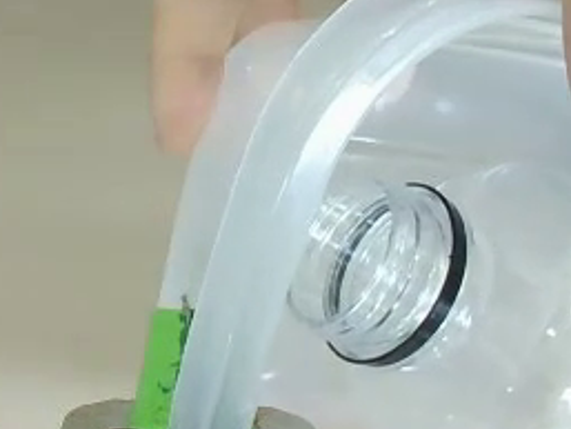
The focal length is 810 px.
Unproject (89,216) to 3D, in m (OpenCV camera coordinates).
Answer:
(-0.085, 0.001, 0.343)

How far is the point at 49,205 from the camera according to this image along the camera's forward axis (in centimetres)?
33.4

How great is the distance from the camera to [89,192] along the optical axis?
0.339 meters

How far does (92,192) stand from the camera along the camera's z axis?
13.39 inches

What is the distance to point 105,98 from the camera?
32.9 centimetres

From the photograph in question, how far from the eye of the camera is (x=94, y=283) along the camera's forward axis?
1.166ft

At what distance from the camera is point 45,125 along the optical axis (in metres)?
0.321

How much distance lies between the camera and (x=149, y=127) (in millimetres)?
341

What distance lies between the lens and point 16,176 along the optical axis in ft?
1.059

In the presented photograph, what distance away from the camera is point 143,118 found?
0.339m
